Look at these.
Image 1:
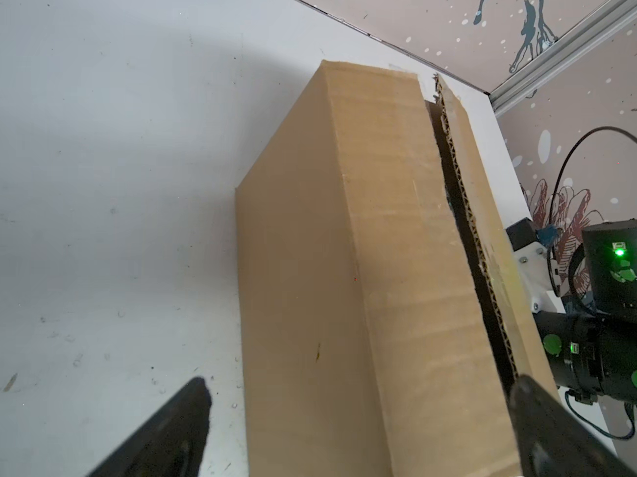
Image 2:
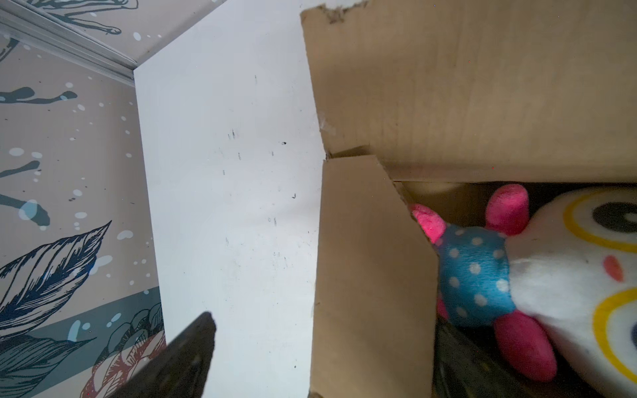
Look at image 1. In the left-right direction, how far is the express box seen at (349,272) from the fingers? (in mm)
left by 3

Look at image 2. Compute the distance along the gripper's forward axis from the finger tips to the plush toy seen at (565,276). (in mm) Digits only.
35

